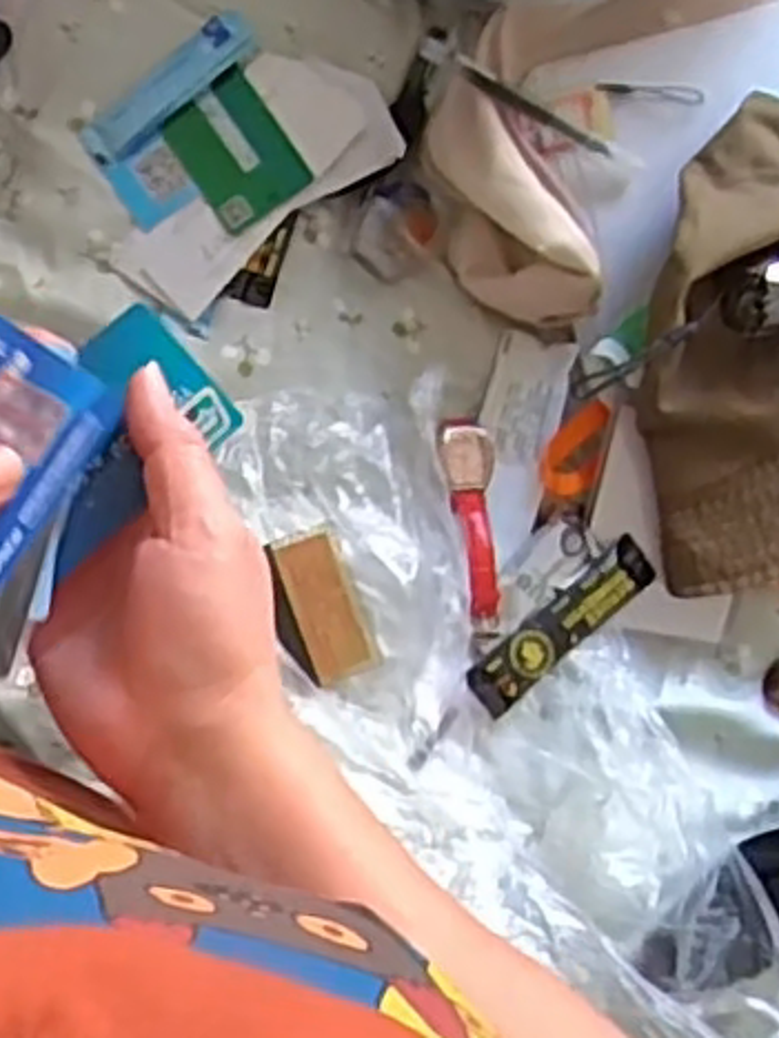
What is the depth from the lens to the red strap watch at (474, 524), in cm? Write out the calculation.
Edge pixels: (464, 421), (474, 627)
Physical span parallel to the image plane ≈ 11.1 cm
Span in the image = sqrt((474 - 464)^2 + (627 - 421)^2) = 206 px
Focal length ≈ 1260 px
Depth = focal length * physical span / span in the image = 1260 * 11.1 / 206 = 67.9 cm
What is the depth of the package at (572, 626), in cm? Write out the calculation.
Edge pixels: (476, 700), (643, 553)
Physical span parallel to the image plane ≈ 11.9 cm
Span in the image = sqrt((643 - 476)^2 + (700 - 553)^2) = 222 px
Depth = focal length * physical span / span in the image = 1260 * 11.9 / 222 = 67.5 cm
